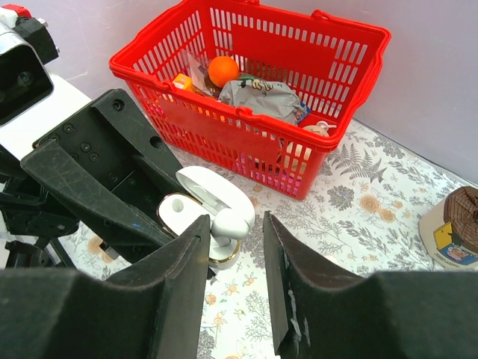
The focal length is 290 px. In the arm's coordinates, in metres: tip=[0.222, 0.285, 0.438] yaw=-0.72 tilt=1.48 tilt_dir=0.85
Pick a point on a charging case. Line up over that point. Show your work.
Charging case: pixel (213, 194)
Spot straight below the gripper: (236, 220)
Gap right in the picture: about -0.012 m
Gap up in the picture: about 0.015 m
Picture right, in the arm's axes = (cos(yaw), sin(yaw)) = (cos(-0.72), sin(-0.72)) = (0.752, -0.659)
Picture up, in the arm's axes = (-sin(yaw), cos(yaw)) = (0.659, 0.752)
Move = gap right * picture right + gap up * picture up = -0.012 * (0.752, -0.659) + 0.015 * (0.659, 0.752) = (0.001, 0.019) m
New position = tip + move = (0.222, 0.285) + (0.001, 0.019) = (0.223, 0.304) m
Distance to move = sqrt(0.001^2 + 0.019^2) = 0.019 m
Lined up to begin with (within 0.02 m)? 0.019 < 0.02, so yes
